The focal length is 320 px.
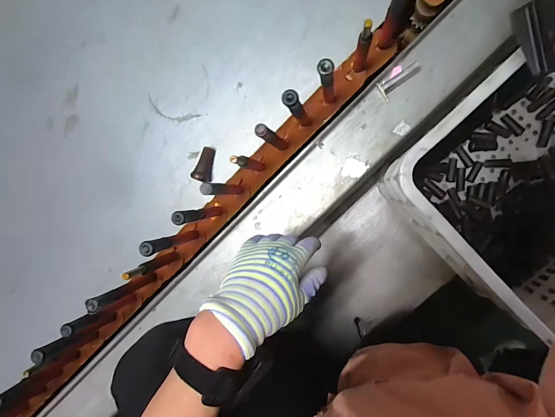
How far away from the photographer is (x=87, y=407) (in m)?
0.614

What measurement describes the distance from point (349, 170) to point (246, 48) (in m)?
0.261

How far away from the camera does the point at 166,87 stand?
22.22 inches

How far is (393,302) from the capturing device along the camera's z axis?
0.681 m

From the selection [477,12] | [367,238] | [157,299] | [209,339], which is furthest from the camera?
[367,238]

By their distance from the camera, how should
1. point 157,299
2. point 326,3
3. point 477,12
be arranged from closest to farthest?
point 477,12, point 326,3, point 157,299

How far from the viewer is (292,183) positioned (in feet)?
1.735

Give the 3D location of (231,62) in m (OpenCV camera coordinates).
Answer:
(-0.075, -0.241, 0.531)

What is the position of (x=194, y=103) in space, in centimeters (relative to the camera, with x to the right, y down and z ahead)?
(-14.1, -18.0, 55.5)

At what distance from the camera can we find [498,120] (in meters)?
0.599

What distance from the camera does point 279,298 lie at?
1.059 ft

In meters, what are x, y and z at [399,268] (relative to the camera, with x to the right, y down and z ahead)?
(0.262, 0.128, 0.664)

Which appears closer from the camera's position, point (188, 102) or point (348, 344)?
point (188, 102)

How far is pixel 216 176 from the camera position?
0.549m

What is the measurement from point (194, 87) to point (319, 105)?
0.725ft

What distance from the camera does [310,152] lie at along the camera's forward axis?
521 millimetres

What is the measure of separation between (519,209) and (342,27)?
18.98 inches

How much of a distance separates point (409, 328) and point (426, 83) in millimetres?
542

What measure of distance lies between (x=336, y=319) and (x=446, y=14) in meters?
0.625

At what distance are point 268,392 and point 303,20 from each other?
2.440ft

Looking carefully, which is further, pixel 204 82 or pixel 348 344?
pixel 348 344

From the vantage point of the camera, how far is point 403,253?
0.663 m

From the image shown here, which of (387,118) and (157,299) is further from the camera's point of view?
(157,299)
